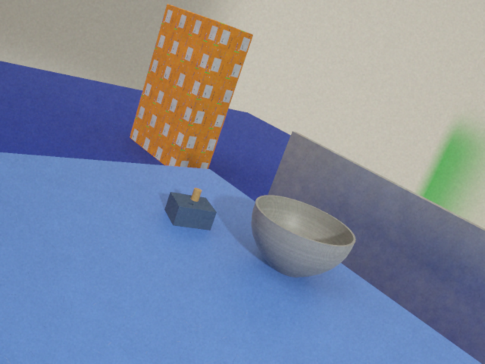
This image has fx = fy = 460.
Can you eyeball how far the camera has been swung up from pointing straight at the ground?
74 degrees.

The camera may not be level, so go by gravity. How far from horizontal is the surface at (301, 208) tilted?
86 degrees.

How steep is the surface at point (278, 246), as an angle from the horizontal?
74 degrees.

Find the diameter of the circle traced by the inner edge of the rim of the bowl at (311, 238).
16.5 centimetres.

